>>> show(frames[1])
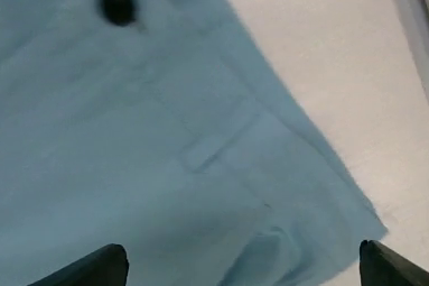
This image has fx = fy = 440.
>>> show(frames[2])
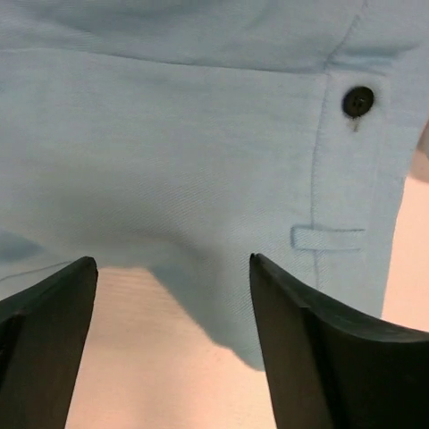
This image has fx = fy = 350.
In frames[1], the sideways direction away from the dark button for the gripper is right.
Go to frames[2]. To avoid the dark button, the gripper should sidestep left.
